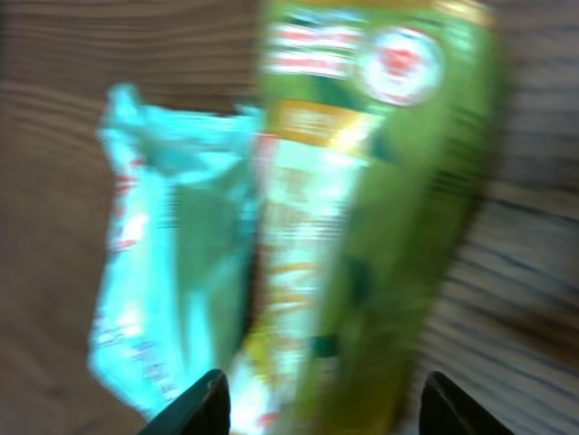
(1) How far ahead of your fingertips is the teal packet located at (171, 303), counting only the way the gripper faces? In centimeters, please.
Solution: 4.5 cm
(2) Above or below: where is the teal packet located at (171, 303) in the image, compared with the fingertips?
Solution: Above
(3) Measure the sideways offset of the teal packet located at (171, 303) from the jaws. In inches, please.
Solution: Left by 1.9 in
